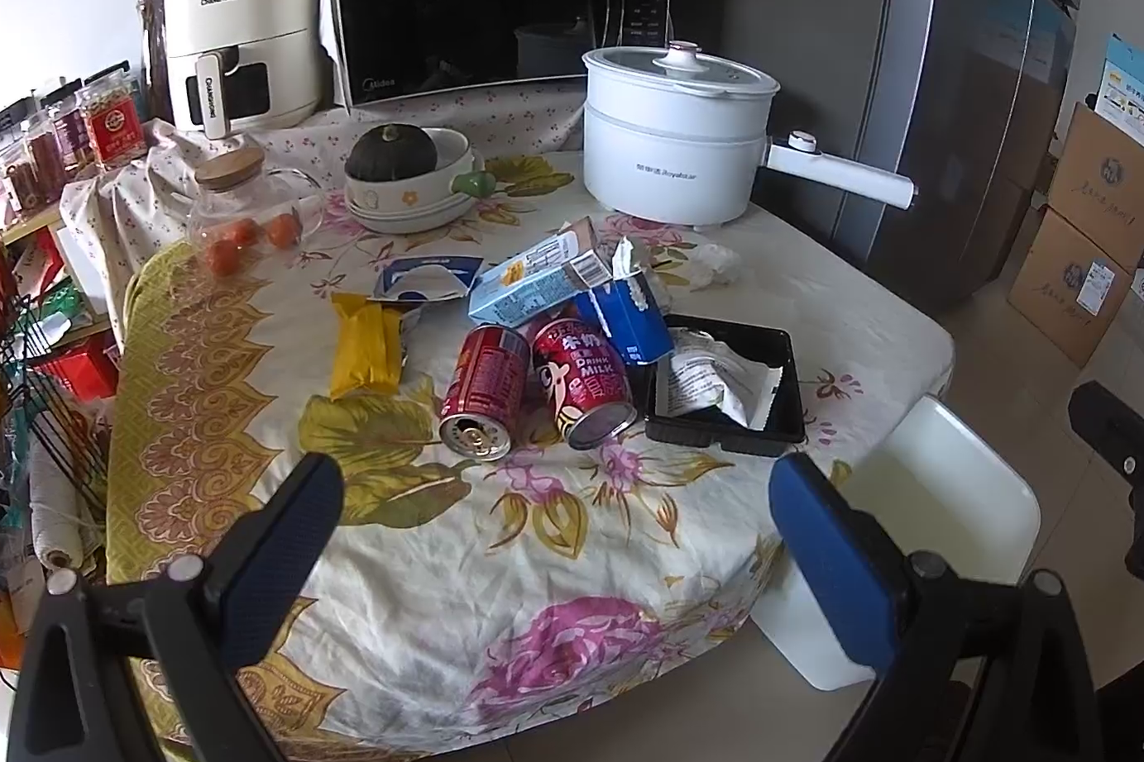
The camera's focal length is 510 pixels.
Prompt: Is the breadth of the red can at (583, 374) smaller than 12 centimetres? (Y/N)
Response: Y

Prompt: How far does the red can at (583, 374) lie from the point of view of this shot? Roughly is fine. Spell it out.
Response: thirty-three centimetres

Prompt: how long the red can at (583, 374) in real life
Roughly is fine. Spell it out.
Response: nine centimetres

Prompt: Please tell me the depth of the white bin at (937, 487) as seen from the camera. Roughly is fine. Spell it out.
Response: forty-three centimetres

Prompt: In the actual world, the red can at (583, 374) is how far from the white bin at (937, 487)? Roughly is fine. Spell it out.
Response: forty-five centimetres

